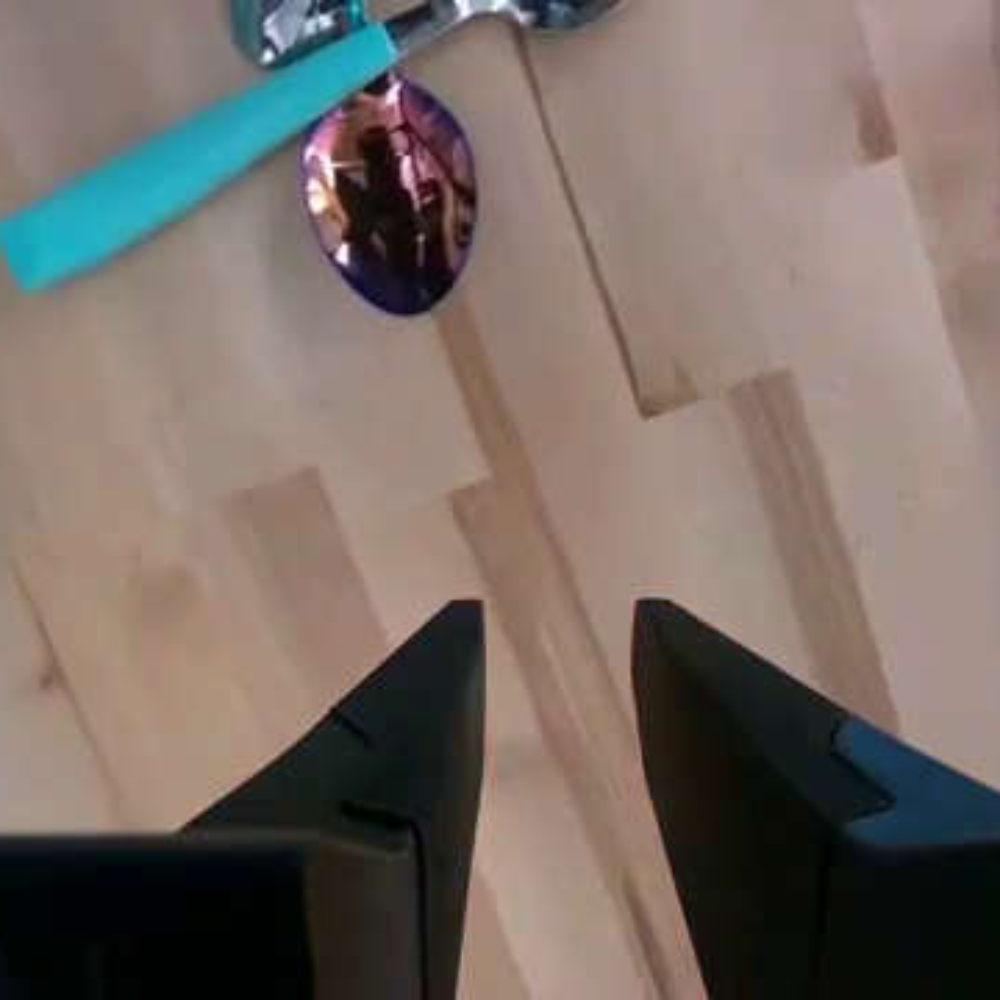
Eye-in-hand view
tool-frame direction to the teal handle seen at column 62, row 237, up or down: Up
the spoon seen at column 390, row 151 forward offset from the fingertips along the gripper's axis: 13.5 cm
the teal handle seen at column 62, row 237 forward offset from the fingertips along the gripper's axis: 13.6 cm
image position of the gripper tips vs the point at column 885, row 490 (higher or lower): Lower
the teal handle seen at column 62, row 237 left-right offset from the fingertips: 11.8 cm to the left
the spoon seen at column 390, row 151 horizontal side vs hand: Left
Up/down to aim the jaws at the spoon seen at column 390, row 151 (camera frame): Up
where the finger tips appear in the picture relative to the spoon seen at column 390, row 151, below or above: Below
